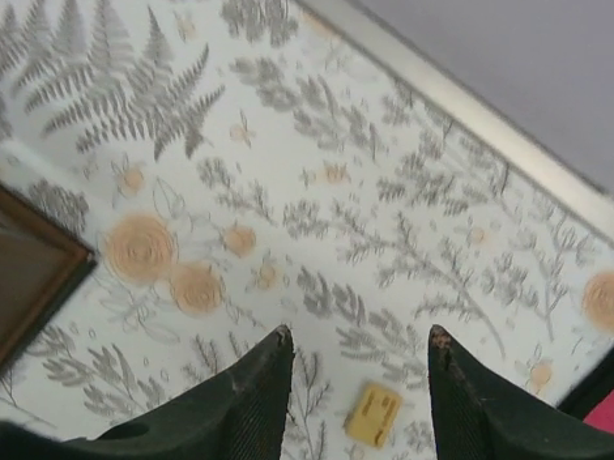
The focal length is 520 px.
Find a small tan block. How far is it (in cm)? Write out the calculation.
Pixel: (370, 421)
Endpoints: (361, 441), (385, 388)
Apparent size = sqrt((385 - 361)**2 + (441 - 388)**2) = 58 px
Physical size ~ 3.2 cm
Depth = focal length * physical size / apparent size = 520 * 3.2 / 58 = 28.7 cm
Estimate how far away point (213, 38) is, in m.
0.317
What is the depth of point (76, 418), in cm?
28.7
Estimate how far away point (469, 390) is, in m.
0.096
